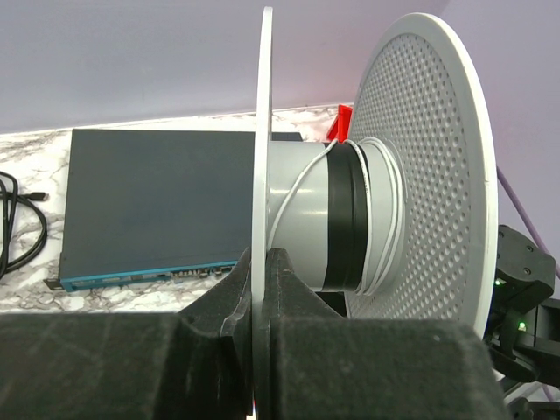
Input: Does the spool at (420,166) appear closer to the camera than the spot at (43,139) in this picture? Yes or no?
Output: Yes
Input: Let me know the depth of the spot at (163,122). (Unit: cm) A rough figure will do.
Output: That's 73 cm.
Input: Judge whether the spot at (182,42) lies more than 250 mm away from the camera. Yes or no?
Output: Yes
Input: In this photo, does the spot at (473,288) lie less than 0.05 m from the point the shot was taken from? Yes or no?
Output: No
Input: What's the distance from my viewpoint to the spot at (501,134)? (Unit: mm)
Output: About 736 mm.
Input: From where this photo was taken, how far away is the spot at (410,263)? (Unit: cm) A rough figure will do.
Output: Around 14 cm.
